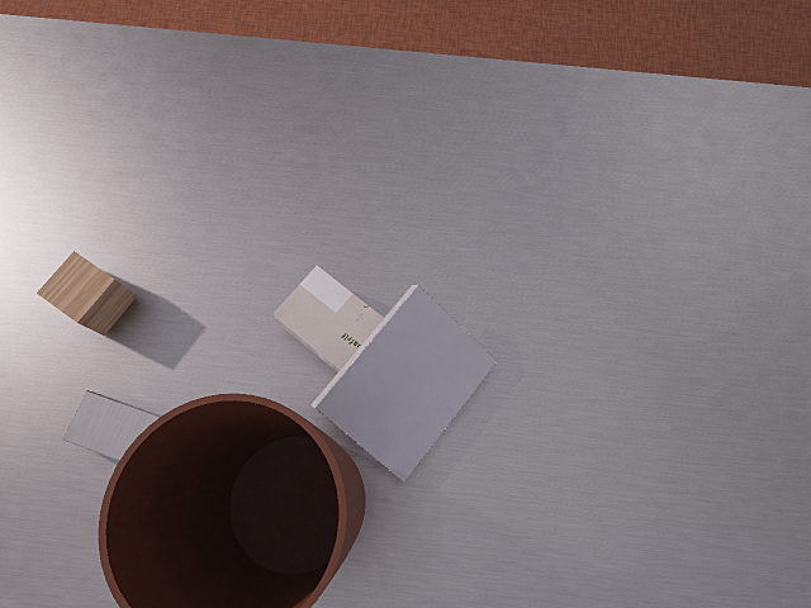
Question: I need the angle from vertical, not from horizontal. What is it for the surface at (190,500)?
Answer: 1 degree

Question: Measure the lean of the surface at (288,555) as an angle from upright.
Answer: 90 degrees

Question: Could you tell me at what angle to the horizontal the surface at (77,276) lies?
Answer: 0 degrees

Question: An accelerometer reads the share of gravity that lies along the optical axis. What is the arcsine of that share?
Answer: 73 degrees

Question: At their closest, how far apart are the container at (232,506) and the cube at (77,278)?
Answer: 140 mm

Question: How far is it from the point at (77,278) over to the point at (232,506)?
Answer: 188 mm

